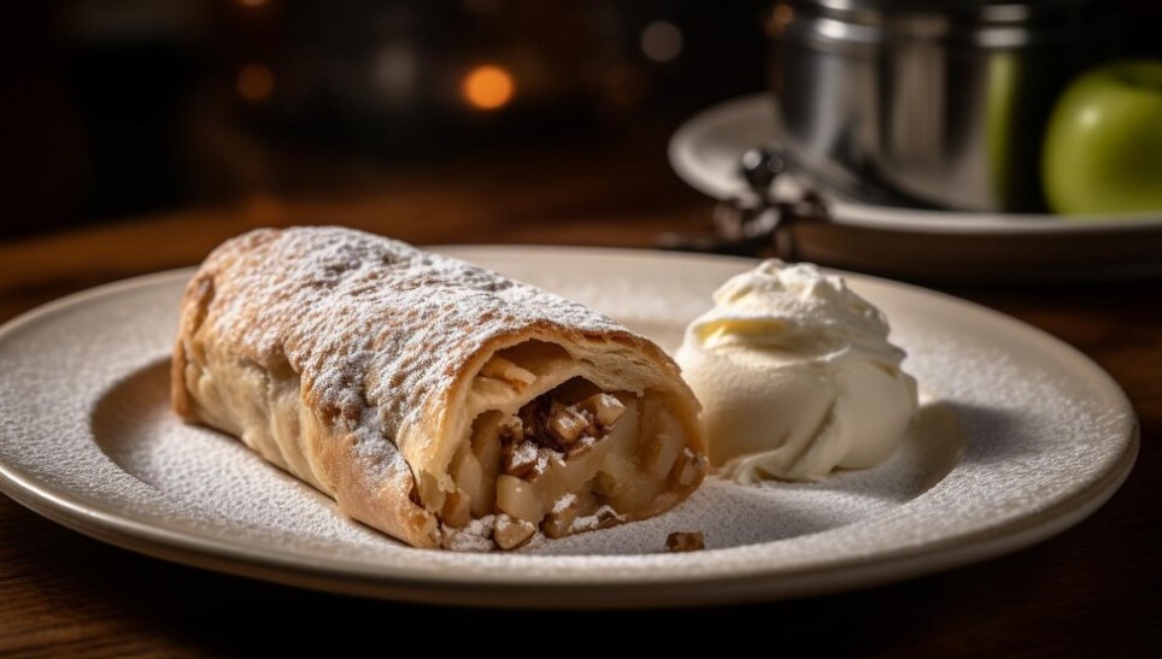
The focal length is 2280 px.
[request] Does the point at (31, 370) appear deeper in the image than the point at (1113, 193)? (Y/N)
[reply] N
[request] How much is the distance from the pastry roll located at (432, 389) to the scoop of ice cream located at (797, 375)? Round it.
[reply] 9 centimeters
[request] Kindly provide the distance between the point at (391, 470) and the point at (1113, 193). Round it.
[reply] 32 centimeters
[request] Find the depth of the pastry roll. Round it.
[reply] 49 centimeters
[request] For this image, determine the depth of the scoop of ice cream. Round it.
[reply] 54 centimeters
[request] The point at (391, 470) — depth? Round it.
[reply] 49 centimeters
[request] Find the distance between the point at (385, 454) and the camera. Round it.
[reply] 50 centimeters
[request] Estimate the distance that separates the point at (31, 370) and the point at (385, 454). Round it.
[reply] 12 centimeters
